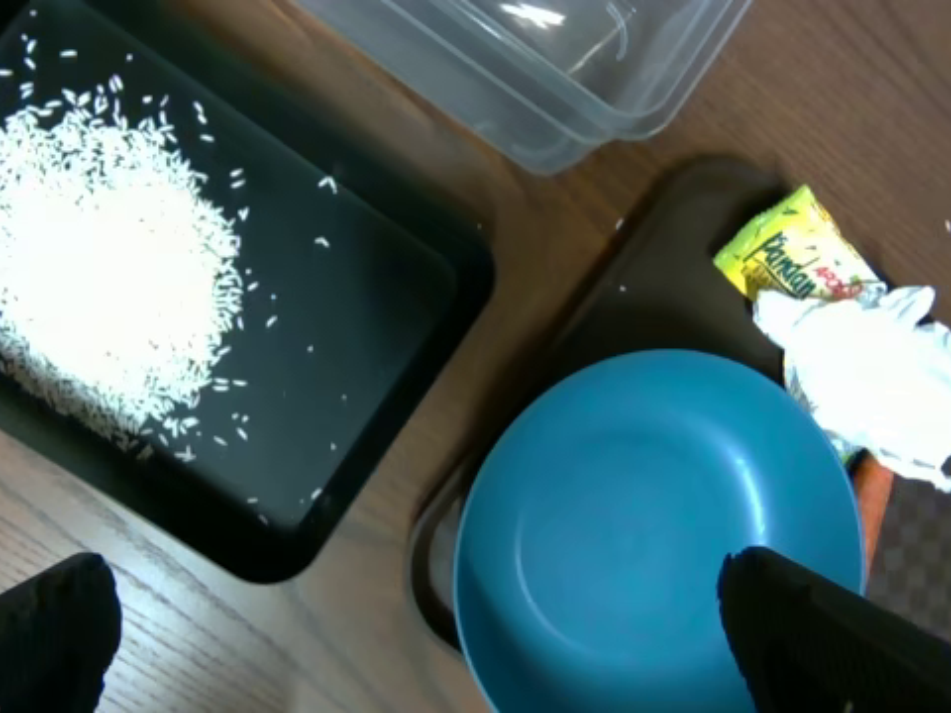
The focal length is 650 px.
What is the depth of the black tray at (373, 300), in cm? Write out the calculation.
Physical size ~ 20.5 cm
Edges: (0, 425), (240, 64)
Apparent size = sqrt((240 - 0)**2 + (425 - 64)**2) = 433 px
Depth = focal length * physical size / apparent size = 650 * 20.5 / 433 = 30.8 cm
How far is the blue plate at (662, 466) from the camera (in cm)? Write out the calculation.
Physical size ~ 19.2 cm
Edges: (462, 531), (860, 531)
Apparent size = 860 - 462 = 398 px
Depth = focal length * physical size / apparent size = 650 * 19.2 / 398 = 31.4 cm
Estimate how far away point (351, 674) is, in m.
0.321
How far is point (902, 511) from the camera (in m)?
0.363
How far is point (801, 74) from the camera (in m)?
0.368
